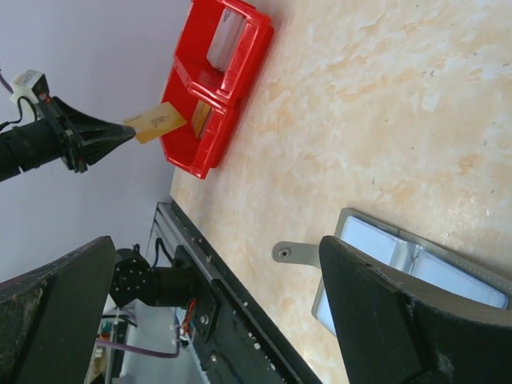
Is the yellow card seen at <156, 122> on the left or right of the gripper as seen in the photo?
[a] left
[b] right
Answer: a
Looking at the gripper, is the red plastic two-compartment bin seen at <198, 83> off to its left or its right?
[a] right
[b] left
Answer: b
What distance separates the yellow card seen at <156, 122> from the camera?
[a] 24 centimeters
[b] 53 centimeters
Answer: b
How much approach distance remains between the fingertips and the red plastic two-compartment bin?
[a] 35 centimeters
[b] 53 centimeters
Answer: a
